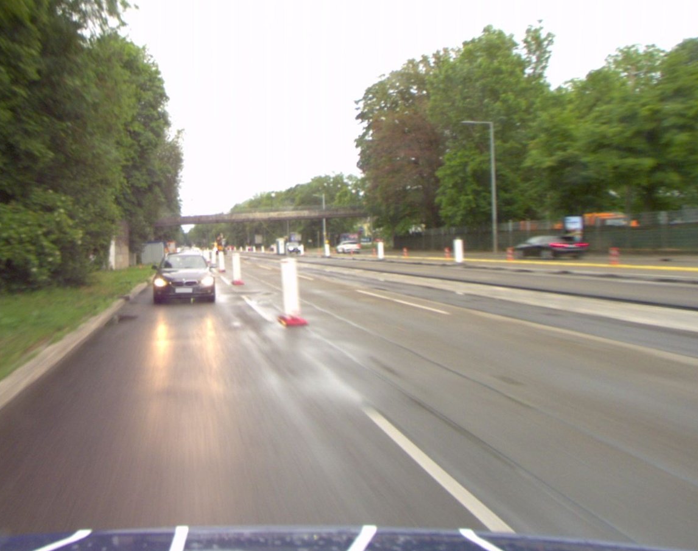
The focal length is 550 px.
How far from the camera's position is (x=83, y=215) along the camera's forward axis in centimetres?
1825

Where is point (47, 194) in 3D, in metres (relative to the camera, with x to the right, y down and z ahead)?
(-9.13, -2.45, 15.02)

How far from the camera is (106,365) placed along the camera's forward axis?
744 centimetres

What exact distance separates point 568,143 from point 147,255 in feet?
116

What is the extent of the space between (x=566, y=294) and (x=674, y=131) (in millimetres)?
25096

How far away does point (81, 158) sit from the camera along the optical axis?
16472 millimetres

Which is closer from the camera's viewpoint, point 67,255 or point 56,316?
point 56,316

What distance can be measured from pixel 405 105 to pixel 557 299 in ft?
174

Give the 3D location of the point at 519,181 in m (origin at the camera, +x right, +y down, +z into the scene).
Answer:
(13.98, -8.63, 56.33)

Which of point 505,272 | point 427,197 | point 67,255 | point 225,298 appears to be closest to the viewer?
point 225,298

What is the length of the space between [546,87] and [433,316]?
174 feet

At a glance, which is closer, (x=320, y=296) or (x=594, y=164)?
(x=320, y=296)

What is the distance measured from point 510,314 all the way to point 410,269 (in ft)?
44.3

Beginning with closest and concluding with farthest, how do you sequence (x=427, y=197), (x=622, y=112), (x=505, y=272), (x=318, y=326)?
1. (x=318, y=326)
2. (x=505, y=272)
3. (x=622, y=112)
4. (x=427, y=197)

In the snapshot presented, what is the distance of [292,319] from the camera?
1077 centimetres

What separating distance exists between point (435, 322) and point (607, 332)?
2279 millimetres

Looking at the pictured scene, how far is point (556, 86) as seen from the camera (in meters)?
52.4

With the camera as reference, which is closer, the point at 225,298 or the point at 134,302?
the point at 225,298

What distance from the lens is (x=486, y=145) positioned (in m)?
56.3

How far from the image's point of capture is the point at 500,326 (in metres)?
9.59

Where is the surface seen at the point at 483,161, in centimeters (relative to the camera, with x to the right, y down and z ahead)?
(1040, -988, 5273)

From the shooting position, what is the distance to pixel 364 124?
7892 cm

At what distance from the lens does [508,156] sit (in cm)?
5911
